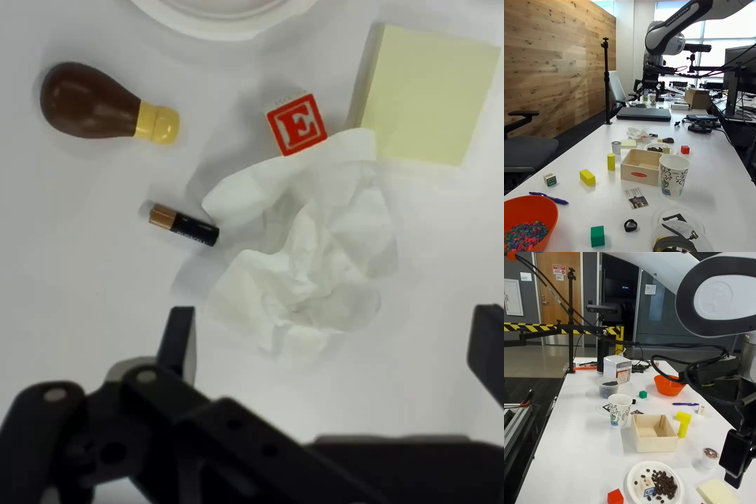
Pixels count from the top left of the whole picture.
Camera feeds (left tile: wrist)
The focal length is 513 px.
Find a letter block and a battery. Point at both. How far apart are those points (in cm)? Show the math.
Letter block: pixel (296, 125), depth: about 30.6 cm
Battery: pixel (184, 225), depth: about 34.3 cm
Offset across the image: about 9.1 cm
Depth offset = 34.3 - 30.6 = 3.7 cm
Straight-line distance = sqrt(offset across the image^2 + depth offset^2) = sqrt(9.1^2 + 3.7^2) = 9.8 cm
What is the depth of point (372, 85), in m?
0.32
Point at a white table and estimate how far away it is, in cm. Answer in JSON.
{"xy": [33, 294], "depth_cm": 37.1}
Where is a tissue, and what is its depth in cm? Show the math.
Pixel: (309, 246)
Edges: (225, 270), (395, 232)
Apparent size = sqrt((395 - 225)^2 + (270 - 232)^2) = 174 px
Actual size: about 12.4 cm
Distance from the camera = focal length * actual size / apparent size = 513 * 12.4 / 174 = 36.6 cm
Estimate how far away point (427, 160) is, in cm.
33.9
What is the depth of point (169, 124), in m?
0.32
